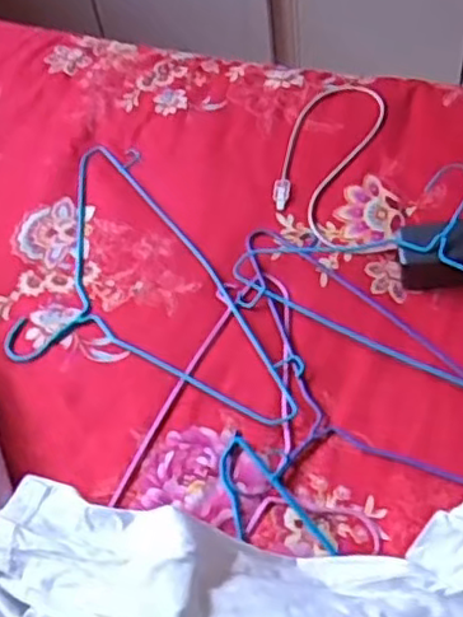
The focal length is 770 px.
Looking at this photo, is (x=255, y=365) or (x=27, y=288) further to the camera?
(x=27, y=288)

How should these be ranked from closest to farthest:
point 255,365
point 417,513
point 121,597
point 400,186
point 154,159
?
point 121,597
point 417,513
point 255,365
point 400,186
point 154,159

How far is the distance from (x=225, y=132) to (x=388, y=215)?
222mm

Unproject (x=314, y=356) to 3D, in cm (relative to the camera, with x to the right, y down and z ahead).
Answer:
(8.3, 4.7, 75.8)

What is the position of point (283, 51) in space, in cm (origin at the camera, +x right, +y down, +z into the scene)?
(11.4, -57.1, 167.8)

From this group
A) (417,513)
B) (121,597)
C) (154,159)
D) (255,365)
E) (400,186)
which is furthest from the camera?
(154,159)

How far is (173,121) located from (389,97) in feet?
0.866

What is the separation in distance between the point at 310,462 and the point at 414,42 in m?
1.237

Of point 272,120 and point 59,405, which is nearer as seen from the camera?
point 59,405

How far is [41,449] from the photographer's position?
0.750 meters

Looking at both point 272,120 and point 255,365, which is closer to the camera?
point 255,365

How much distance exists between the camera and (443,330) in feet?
2.487

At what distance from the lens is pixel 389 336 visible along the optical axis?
2.505 ft

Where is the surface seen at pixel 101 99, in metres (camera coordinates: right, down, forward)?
(-0.160, -0.260, 0.968)

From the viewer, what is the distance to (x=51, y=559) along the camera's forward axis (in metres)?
0.619

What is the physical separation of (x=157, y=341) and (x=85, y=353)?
72 millimetres

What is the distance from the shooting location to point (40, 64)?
1.023m

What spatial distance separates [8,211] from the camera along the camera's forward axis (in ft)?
3.013

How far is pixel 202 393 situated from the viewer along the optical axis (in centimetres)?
76.1

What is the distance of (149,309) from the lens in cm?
82.1

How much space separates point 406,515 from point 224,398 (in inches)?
7.98

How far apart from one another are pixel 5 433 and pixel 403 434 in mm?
370

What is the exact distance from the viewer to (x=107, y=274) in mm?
854
